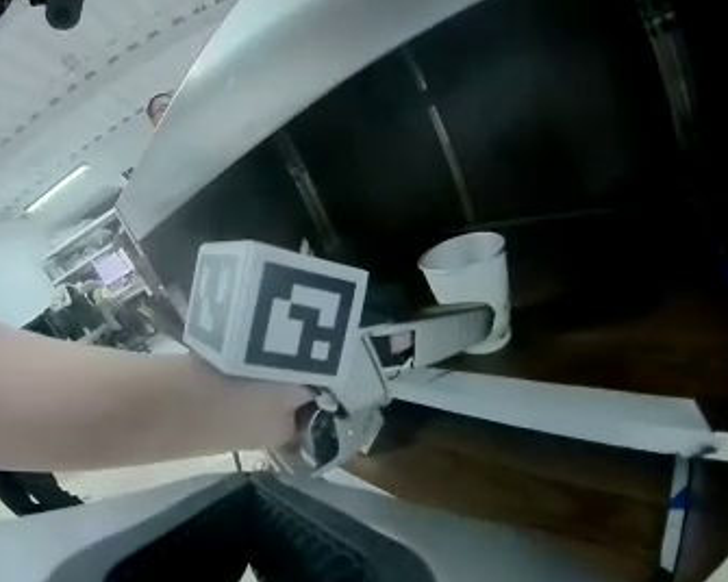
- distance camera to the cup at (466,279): 265 millimeters.
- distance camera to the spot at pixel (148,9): 1906 millimeters.
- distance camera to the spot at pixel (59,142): 2576 millimeters.
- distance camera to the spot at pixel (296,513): 78 millimeters.
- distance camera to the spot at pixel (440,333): 221 millimeters.
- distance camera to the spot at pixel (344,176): 725 millimeters.
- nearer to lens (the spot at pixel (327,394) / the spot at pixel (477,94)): The spot at pixel (327,394).
